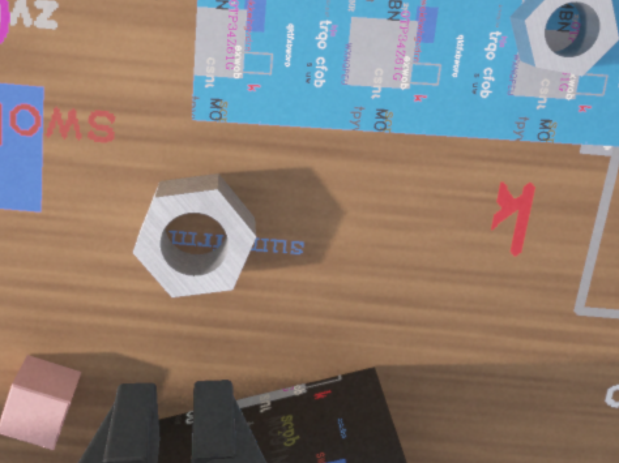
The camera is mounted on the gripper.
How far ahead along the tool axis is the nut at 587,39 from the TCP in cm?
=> 8.4
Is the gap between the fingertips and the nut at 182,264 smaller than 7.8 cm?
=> No.
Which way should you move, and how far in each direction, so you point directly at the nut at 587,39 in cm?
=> right 12.5 and up 7.3
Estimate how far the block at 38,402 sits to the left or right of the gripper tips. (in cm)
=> left 5.7
